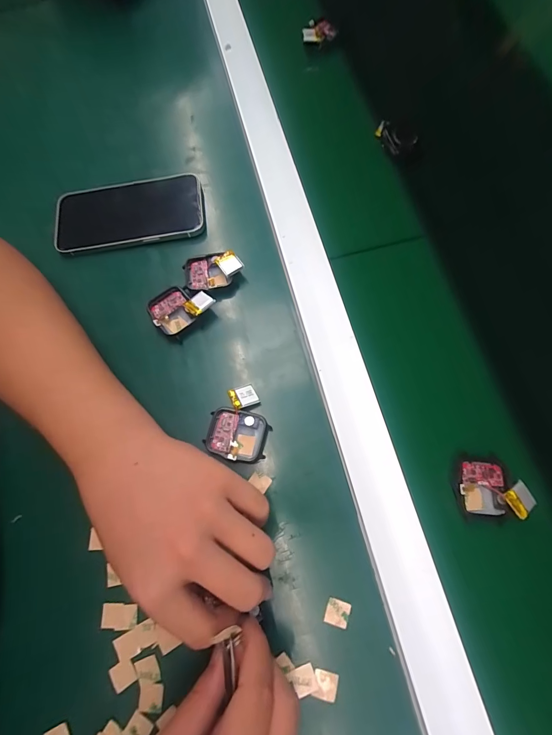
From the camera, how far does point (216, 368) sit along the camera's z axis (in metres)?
0.293

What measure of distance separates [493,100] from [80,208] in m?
0.702

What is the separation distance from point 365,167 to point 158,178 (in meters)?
0.414

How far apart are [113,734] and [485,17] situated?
1426mm

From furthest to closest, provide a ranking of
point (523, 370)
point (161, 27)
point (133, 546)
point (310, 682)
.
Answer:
point (523, 370), point (161, 27), point (310, 682), point (133, 546)

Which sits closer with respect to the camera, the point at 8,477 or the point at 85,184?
the point at 8,477

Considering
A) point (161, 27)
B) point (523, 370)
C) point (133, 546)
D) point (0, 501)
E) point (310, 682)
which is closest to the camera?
point (133, 546)

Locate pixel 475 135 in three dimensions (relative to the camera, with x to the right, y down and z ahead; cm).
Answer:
(36.7, -42.9, 65.0)

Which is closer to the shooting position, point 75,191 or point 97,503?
point 97,503

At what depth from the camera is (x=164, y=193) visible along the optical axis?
13.69 inches

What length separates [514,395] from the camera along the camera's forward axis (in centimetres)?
64.7

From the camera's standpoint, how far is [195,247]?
1.130 feet

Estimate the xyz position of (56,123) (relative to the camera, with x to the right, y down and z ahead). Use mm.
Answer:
(-260, -289, 406)

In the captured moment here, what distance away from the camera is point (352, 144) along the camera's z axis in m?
0.577

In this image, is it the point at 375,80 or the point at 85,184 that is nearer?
the point at 85,184

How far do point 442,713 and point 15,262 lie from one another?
62.7 cm

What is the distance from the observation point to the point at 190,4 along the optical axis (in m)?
0.462

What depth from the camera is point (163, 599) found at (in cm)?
17.4

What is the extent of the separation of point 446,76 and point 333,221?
2.434 ft

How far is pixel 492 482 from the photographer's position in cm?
25.8

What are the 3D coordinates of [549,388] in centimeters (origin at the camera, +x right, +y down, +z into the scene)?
(49.1, 3.8, 63.3)

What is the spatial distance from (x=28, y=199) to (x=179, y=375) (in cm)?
25.8

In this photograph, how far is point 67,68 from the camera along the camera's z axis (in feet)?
1.796
